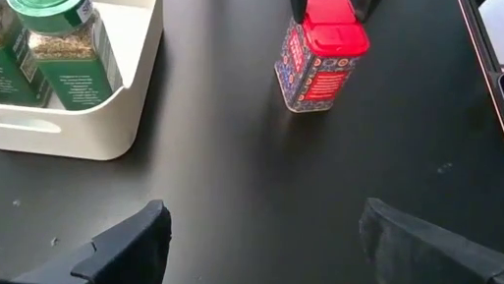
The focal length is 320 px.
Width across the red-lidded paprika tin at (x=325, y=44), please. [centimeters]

6.3 centimeters

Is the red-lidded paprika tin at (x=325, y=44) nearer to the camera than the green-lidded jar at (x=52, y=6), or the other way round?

the green-lidded jar

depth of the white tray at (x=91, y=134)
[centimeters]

21.7 centimeters

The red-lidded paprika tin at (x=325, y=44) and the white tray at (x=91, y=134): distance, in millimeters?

178 millimeters

